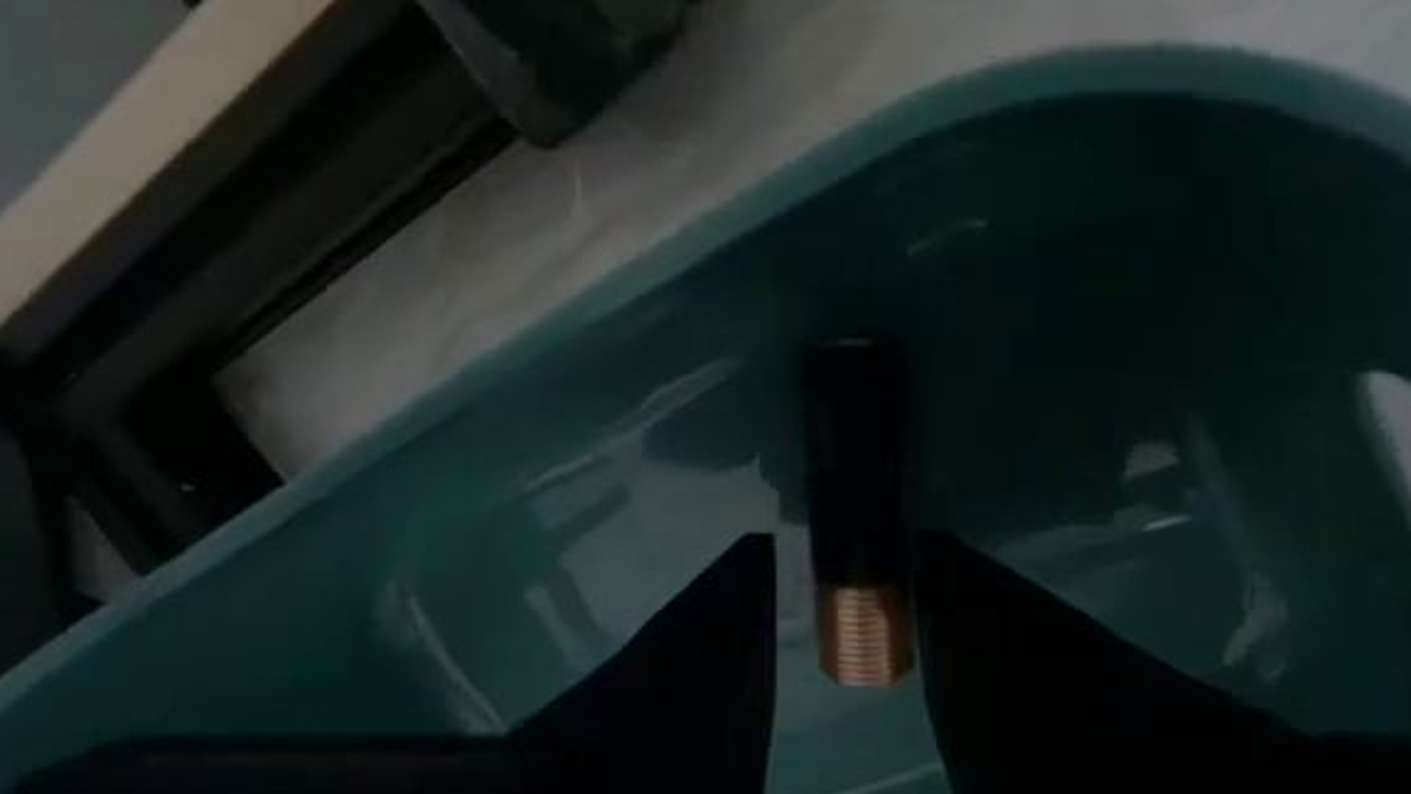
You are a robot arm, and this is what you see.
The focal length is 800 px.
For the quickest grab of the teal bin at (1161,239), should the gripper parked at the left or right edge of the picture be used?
right
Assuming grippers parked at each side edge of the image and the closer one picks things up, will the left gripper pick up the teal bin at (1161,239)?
no
